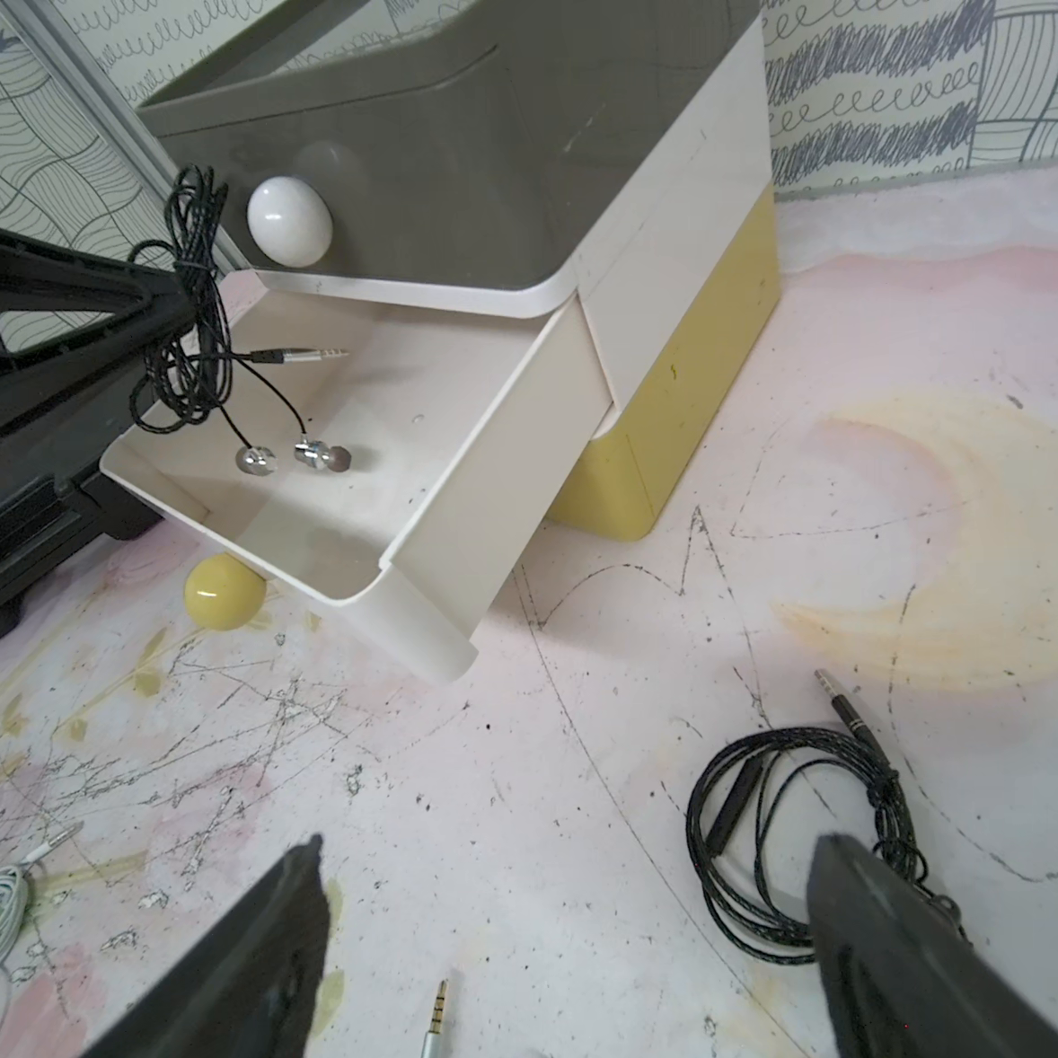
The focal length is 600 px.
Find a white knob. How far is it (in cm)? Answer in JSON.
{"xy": [288, 211], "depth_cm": 21.7}
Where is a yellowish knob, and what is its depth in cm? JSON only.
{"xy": [223, 586], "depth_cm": 23.1}
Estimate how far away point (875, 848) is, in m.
0.20
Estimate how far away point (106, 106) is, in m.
0.65
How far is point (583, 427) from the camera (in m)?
0.24
